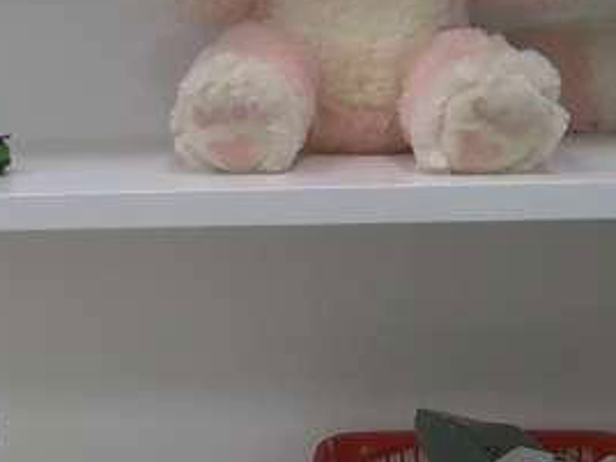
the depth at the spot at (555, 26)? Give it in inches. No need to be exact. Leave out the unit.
25
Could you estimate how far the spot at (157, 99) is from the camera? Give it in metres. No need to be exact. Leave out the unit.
0.65
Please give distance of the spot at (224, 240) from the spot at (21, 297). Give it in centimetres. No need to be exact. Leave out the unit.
16
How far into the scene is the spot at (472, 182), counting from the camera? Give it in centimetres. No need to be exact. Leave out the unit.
44
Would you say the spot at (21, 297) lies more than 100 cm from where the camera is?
no
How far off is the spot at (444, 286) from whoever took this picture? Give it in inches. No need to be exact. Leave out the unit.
27
